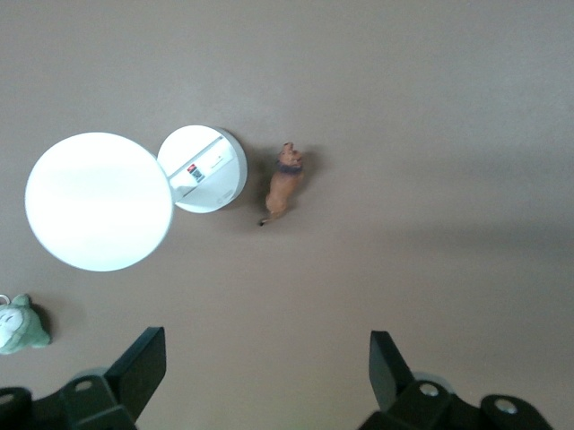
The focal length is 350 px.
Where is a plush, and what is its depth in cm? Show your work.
Location: (21, 326)
Opposite edges: (15, 298), (25, 347)
Size in the image = sqrt((25 - 15)^2 + (347 - 298)^2) = 50 px
Real size ≈ 8.5 cm
Distance = focal length * real size / size in the image = 350 * 8.5 / 50 = 59.5 cm
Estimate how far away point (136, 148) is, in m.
0.289
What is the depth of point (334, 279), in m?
0.507
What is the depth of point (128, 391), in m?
0.117
